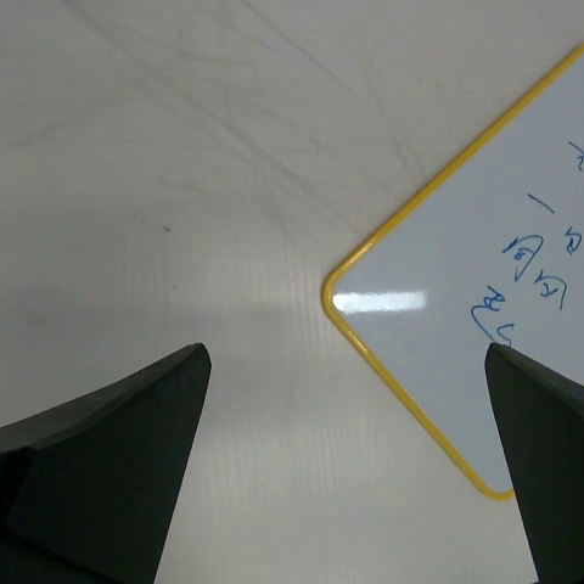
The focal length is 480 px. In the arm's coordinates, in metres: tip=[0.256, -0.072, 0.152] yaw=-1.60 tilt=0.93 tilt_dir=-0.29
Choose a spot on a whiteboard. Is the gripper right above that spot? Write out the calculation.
Whiteboard: pixel (549, 246)
Where the gripper would land: (272, 327)
Offset right in the picture ~ 0.201 m
Offset up in the picture ~ 0.054 m
Picture right, in the arm's axes = (cos(yaw), sin(yaw)) = (cos(-1.60), sin(-1.60)) = (-0.029, -1.000)
Picture up, in the arm's axes = (-sin(yaw), cos(yaw)) = (1.000, -0.029)
Move = offset right * picture right + offset up * picture up = 0.201 * (-0.029, -1.000) + 0.054 * (1.000, -0.029) = (0.048, -0.203) m
Goal = tip + move = (0.256, -0.072) + (0.048, -0.203) = (0.304, -0.275) m
Distance to move = sqrt(0.048**2 + (-0.203)**2) = 0.209 m
Lined up (within 0.02 m)? 0.209 >= 0.02, so no
